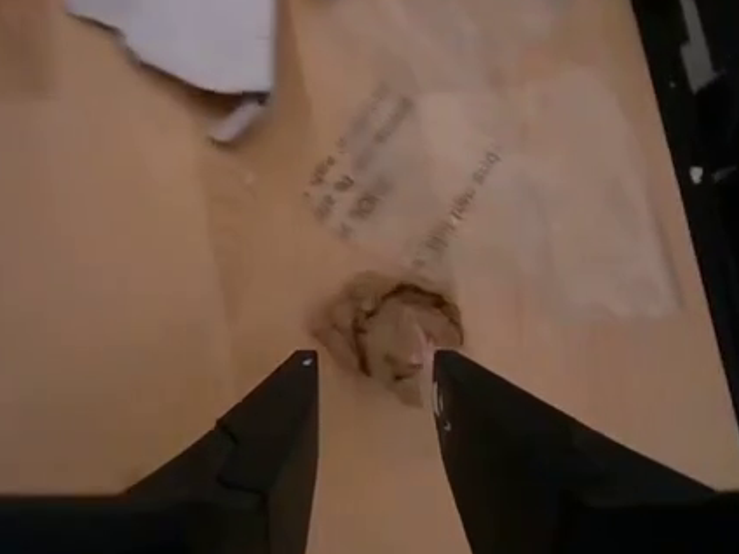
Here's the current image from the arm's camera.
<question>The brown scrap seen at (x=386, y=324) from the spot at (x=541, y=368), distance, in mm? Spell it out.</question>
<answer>Seventy-one millimetres</answer>
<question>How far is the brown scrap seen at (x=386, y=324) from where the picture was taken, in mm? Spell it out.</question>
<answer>One hundred seventy-nine millimetres</answer>
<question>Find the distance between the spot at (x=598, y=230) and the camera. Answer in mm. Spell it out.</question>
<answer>Two hundred thirty-three millimetres</answer>
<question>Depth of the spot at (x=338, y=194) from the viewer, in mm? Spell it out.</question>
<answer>One hundred ninety-nine millimetres</answer>
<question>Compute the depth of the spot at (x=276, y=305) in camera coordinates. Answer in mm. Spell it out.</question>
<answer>One hundred eighty-seven millimetres</answer>
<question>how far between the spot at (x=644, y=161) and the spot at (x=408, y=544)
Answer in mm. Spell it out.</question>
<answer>One hundred eighty-one millimetres</answer>
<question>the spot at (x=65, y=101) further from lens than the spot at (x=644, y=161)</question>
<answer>No</answer>
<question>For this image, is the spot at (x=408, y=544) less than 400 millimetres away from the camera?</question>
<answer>Yes</answer>
